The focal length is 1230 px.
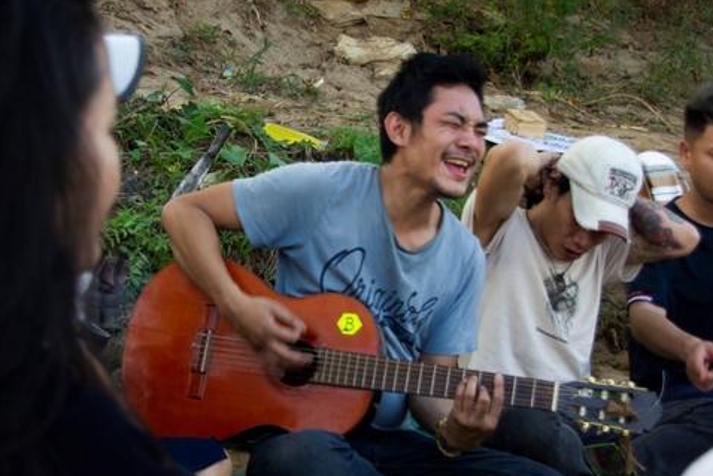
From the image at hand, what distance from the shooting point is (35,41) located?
1248mm

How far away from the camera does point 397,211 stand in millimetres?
3835

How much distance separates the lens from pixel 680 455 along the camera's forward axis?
13.6 feet

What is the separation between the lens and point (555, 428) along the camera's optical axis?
3973 mm

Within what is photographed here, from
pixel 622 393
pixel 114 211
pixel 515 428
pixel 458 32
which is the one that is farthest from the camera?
pixel 458 32

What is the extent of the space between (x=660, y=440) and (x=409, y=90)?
1.46m

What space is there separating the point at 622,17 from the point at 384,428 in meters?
6.19

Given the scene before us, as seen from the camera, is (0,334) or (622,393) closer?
(0,334)

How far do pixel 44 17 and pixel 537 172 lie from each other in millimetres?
3057

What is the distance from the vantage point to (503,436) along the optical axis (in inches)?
157

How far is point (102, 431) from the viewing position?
1278 millimetres

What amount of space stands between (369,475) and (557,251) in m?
1.04

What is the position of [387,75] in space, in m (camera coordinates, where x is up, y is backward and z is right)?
(1.05, -7.97, 0.20)

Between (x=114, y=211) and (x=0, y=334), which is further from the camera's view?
(x=114, y=211)

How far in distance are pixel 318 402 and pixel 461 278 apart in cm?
59

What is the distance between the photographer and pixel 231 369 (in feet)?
12.2

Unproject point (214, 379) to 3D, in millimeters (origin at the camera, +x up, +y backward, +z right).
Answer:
(-431, -3735, -433)

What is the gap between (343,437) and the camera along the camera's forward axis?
366cm

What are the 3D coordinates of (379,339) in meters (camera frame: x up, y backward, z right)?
(-0.30, -3.65, 0.07)

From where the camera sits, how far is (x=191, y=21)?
301 inches

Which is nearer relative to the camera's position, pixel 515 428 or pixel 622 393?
pixel 622 393

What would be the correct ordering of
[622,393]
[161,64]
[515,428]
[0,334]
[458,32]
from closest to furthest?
1. [0,334]
2. [622,393]
3. [515,428]
4. [161,64]
5. [458,32]

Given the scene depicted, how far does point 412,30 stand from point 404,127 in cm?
480
